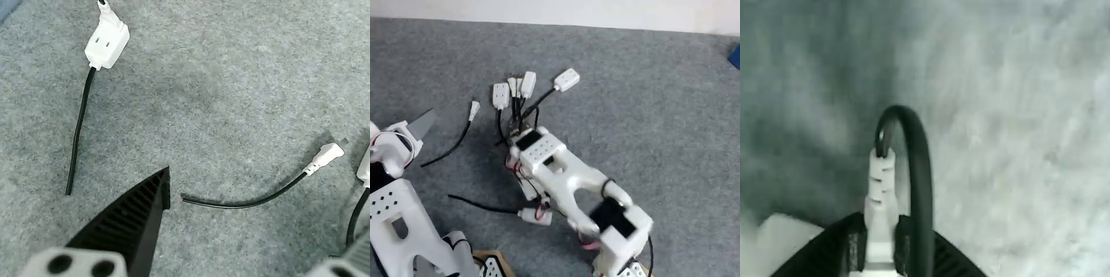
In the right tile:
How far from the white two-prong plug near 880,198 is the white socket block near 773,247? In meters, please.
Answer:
~0.043 m.
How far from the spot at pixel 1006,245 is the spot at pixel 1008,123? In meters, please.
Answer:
~0.057 m.
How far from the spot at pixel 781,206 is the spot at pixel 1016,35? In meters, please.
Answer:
~0.093 m.
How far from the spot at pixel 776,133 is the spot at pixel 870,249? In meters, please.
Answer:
~0.046 m.
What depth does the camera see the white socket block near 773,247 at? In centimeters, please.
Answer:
~12.0 cm.
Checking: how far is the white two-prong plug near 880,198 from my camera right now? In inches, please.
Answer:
~4.3 in.
